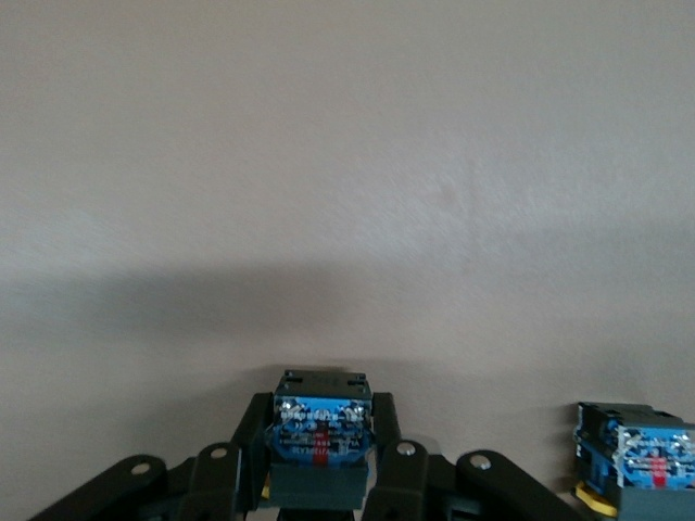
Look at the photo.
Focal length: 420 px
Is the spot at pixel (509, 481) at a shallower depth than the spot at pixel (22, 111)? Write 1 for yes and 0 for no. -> 1
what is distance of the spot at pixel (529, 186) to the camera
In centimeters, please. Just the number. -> 18.4
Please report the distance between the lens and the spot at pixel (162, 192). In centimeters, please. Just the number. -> 17.8
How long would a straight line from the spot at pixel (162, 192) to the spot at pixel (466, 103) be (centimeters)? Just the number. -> 13.6
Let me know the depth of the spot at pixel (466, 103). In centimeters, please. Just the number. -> 18.2
